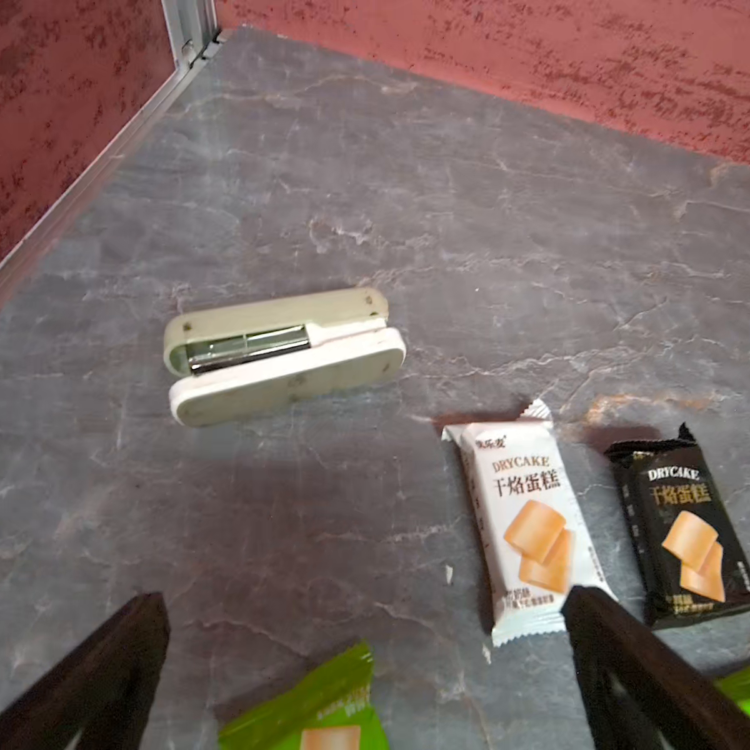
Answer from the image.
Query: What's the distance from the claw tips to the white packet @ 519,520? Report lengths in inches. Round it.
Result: 4
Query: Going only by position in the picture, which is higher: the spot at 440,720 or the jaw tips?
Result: The jaw tips.
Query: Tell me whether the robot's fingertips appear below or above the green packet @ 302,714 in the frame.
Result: Above.
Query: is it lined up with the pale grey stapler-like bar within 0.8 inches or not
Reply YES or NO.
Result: NO.
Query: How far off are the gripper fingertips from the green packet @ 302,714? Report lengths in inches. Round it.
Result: 3
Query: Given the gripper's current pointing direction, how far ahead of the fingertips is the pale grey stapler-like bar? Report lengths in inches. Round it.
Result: 4
